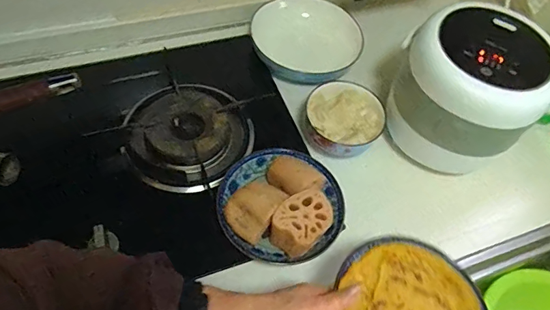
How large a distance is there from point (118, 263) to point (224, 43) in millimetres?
526

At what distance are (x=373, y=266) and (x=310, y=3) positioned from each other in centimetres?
51.3

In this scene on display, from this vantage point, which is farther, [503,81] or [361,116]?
[361,116]

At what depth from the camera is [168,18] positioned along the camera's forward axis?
30.35 inches

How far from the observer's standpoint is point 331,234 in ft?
1.907

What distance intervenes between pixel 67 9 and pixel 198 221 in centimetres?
40.4

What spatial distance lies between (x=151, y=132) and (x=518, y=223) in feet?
1.875

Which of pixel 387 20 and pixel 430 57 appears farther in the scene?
pixel 387 20

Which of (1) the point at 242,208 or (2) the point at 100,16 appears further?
(2) the point at 100,16

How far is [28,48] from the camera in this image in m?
0.709

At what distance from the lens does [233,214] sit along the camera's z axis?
55.5 cm

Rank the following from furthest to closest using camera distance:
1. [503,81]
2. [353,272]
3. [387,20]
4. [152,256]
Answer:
[387,20] → [503,81] → [353,272] → [152,256]

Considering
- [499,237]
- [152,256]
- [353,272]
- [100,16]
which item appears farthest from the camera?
[100,16]

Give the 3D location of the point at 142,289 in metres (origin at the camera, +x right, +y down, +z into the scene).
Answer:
(-0.119, 0.121, 0.386)

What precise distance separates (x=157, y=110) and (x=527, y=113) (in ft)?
1.698

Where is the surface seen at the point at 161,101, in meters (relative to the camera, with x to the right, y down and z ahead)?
(-0.177, -0.083, 0.669)

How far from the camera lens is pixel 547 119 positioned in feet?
2.477

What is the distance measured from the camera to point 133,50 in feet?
2.539

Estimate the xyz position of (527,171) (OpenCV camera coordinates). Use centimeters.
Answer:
(41.6, 2.8, 70.8)

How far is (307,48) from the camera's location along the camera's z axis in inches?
33.34

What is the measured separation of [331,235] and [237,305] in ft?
0.678

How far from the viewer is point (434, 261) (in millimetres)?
500

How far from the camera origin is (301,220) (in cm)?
54.1
